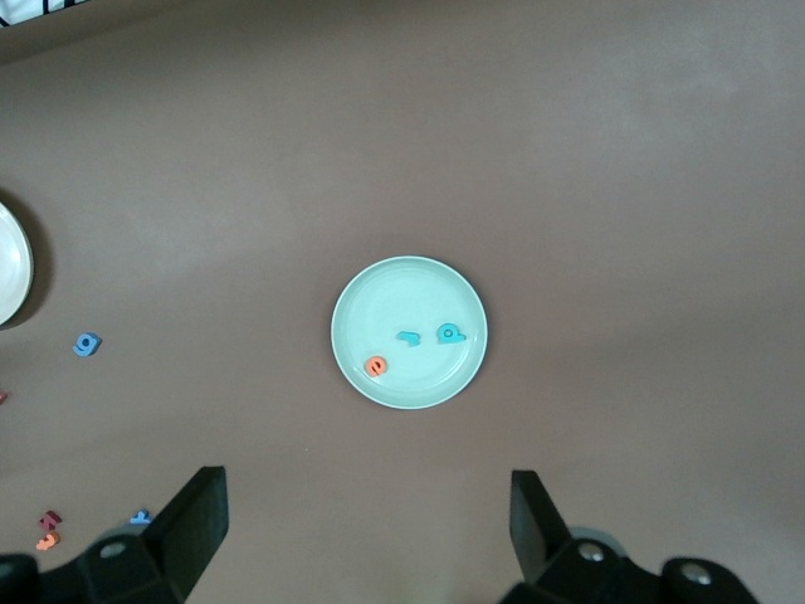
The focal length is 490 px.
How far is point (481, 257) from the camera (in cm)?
62.6
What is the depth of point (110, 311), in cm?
65.3
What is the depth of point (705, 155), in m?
0.598
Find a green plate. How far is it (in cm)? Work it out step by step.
Position in the image: (409, 311)
Endpoints: (331, 332), (487, 332)
Size in the image = 487 − 331 = 156 px
Real size ≈ 19.9 cm
Depth = focal length × real size / size in the image = 490 × 19.9 / 156 = 62.5 cm
